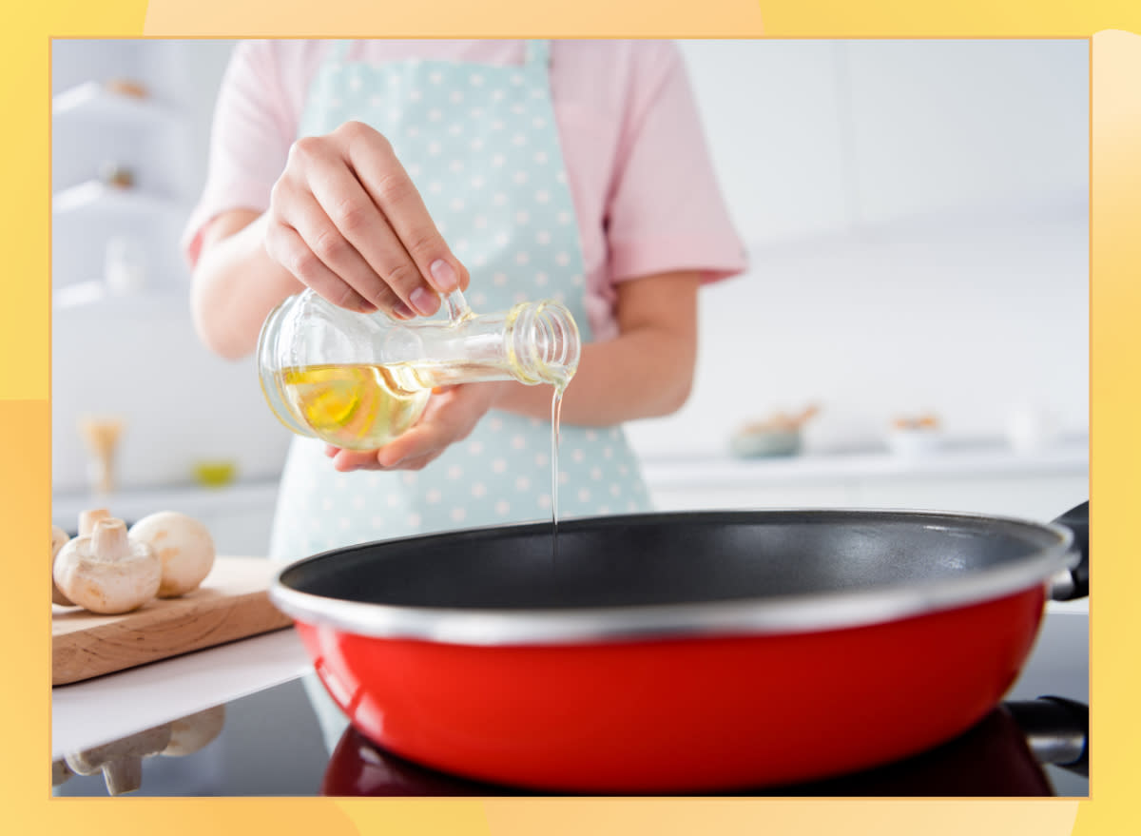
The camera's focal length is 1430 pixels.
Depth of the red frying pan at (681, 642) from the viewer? 49.1 centimeters
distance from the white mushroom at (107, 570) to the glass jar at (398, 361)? 17.7 centimeters
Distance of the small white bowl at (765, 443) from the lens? 200.9 centimeters
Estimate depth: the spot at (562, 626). 48.6 centimeters
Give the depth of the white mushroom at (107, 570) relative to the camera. 70.3 centimeters
